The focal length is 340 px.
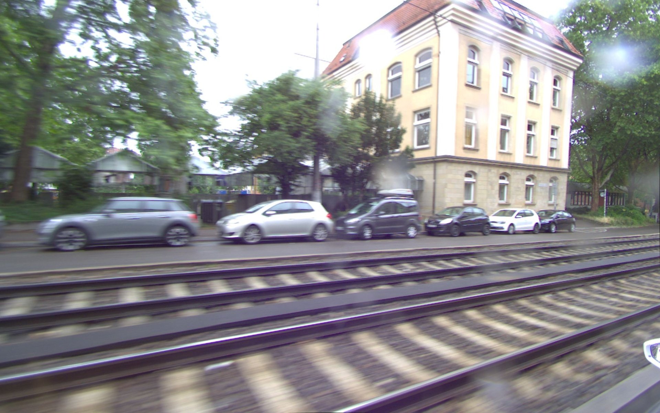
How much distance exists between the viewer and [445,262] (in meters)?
8.66

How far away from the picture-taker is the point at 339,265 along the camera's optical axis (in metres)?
7.57

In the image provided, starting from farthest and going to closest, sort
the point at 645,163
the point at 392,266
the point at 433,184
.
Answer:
1. the point at 645,163
2. the point at 433,184
3. the point at 392,266

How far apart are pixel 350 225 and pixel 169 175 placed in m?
8.61

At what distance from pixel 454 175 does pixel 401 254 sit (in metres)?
16.4

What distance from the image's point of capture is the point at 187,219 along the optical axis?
10.4 meters

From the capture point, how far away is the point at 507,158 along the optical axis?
87.1 ft

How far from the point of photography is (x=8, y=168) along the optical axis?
54.6ft

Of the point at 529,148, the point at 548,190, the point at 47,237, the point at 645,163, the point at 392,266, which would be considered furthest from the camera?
the point at 645,163

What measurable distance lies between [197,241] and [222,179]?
11.9 meters

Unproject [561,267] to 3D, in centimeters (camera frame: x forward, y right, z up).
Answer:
(786, 533, -131)

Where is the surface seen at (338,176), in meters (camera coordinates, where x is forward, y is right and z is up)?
(18.45, 0.29, 1.72)

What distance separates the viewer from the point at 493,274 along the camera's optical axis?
6.74 meters

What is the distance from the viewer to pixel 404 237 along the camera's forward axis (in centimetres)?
1388

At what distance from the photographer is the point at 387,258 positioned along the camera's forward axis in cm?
837

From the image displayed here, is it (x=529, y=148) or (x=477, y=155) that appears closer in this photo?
(x=477, y=155)

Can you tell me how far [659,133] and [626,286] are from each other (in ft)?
117

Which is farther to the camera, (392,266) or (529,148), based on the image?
(529,148)

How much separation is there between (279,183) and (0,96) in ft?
59.8

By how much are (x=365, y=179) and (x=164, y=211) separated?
12362 mm

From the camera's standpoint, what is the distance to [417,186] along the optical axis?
80.6 ft

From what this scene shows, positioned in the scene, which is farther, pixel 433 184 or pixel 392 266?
pixel 433 184

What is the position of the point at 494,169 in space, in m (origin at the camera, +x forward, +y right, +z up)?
(25.52, 12.20, 2.84)
